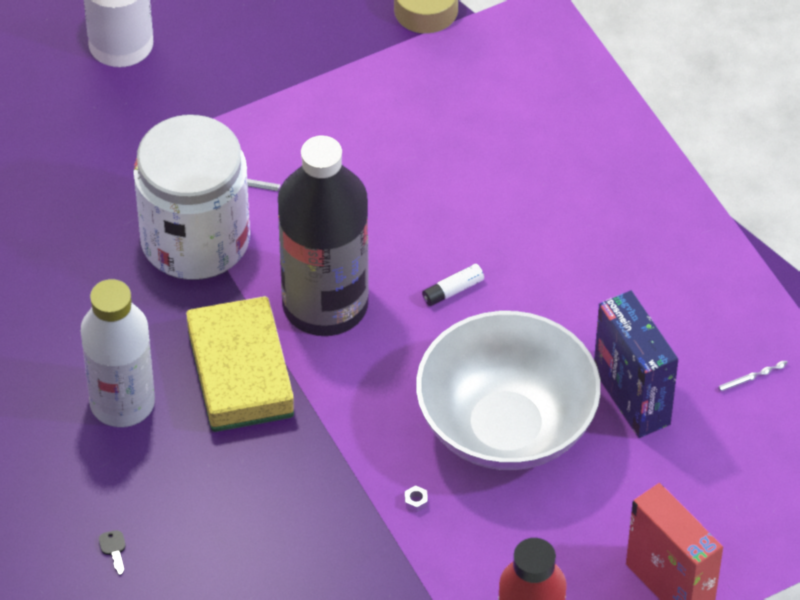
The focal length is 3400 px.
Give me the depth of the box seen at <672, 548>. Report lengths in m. 2.47
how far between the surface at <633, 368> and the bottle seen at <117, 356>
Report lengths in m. 0.39
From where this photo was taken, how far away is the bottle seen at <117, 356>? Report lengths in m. 2.56
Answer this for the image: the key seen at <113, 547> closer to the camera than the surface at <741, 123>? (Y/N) Y.
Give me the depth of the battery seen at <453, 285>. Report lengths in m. 2.70
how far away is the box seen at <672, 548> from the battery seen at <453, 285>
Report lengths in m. 0.33
